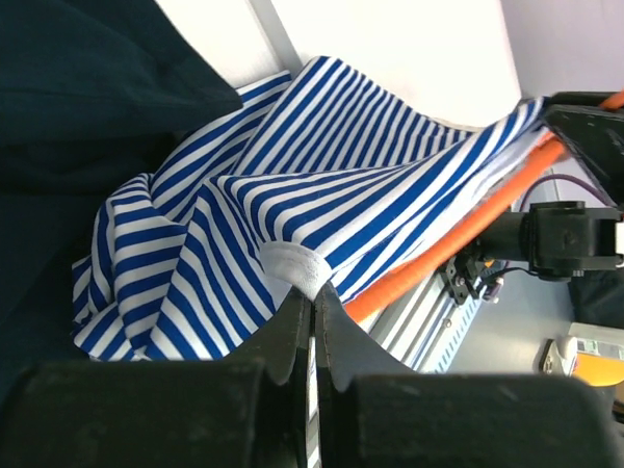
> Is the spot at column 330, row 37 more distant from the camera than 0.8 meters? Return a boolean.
false
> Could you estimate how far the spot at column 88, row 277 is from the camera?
I'd estimate 18.8 centimeters.
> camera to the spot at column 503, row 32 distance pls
I'd estimate 59.8 centimeters.
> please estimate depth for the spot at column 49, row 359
Somewhere near 18.4 centimeters.
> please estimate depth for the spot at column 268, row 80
I'd estimate 28.6 centimeters.
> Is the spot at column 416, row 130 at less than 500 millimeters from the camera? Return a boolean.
true
